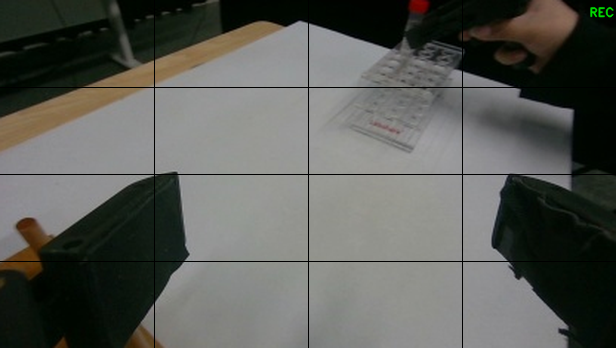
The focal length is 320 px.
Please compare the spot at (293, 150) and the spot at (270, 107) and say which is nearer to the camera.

the spot at (293, 150)

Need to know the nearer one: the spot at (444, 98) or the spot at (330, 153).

the spot at (330, 153)

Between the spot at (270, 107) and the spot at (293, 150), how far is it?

around 0.091 m

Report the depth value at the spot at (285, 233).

around 0.275 m

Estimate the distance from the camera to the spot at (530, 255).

around 0.074 m

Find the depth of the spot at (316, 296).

around 0.236 m

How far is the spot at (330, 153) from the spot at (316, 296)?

around 0.168 m

